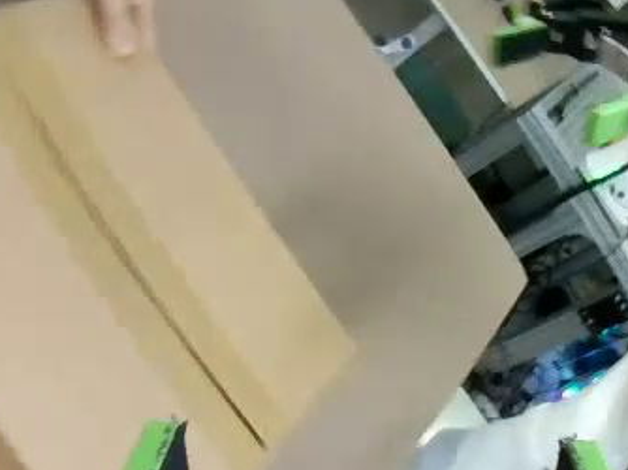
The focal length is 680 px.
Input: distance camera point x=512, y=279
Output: 0.889 metres
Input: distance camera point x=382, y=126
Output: 0.848 metres
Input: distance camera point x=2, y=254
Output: 0.360 metres
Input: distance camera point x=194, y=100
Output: 0.663 metres
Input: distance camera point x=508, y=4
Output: 1.787 metres
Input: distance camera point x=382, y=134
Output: 0.840 metres
